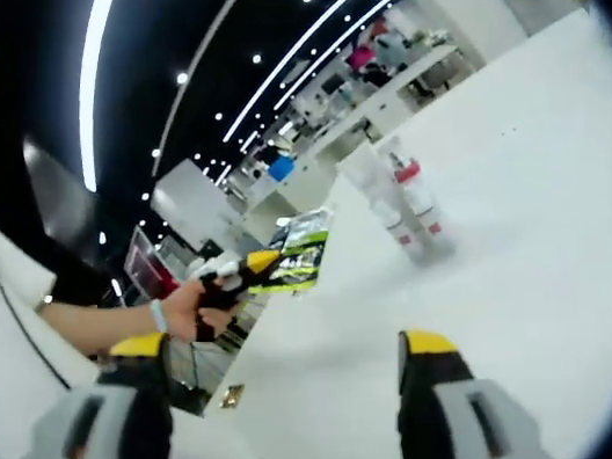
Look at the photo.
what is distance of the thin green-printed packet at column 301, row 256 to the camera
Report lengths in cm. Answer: 32.4 centimeters
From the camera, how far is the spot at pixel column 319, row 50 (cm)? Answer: 477.5 centimeters
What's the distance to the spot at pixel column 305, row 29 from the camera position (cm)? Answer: 360.0 centimeters
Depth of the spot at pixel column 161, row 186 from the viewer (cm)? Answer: 406.6 centimeters
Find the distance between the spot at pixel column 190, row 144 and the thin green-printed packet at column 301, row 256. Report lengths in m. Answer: 5.035 meters
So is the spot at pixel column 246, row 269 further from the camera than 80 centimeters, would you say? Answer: No
